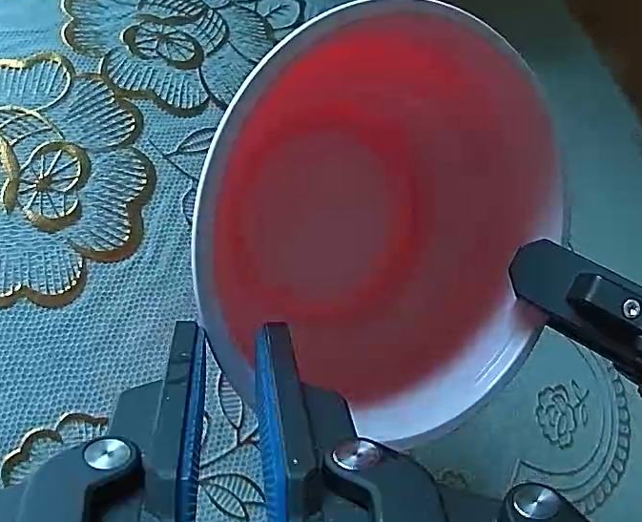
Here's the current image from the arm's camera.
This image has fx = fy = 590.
depth of the surface at (490, 302) (centimeters): 17.6
camera range to the surface at (633, 215) (centimeters): 38.4
camera range to the surface at (461, 310) (centimeters): 17.9
dist the surface at (115, 157) to the surface at (321, 326) (centimeters): 11.2
